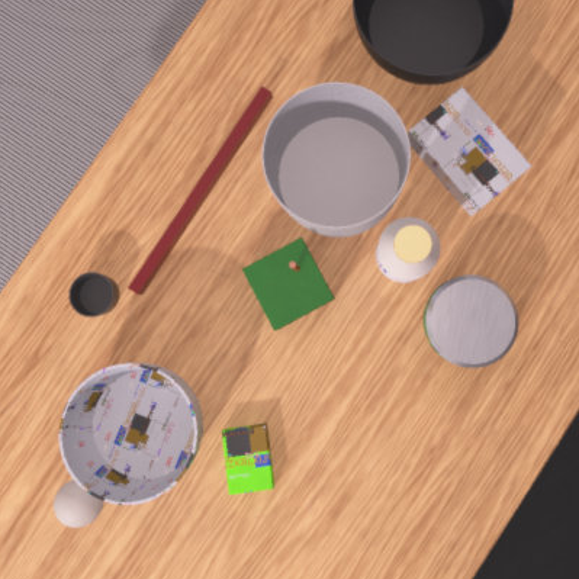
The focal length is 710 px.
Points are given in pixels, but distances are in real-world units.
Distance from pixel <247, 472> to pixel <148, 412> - 11 centimetres
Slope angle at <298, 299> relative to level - 0 degrees
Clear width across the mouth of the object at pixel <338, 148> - 12 centimetres
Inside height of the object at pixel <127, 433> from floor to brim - 5 centimetres
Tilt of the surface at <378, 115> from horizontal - 88 degrees
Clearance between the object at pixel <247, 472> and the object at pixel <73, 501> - 11 centimetres
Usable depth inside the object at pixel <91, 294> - 2 centimetres
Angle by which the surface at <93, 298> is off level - 0 degrees
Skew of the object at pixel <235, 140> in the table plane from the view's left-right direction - 57 degrees
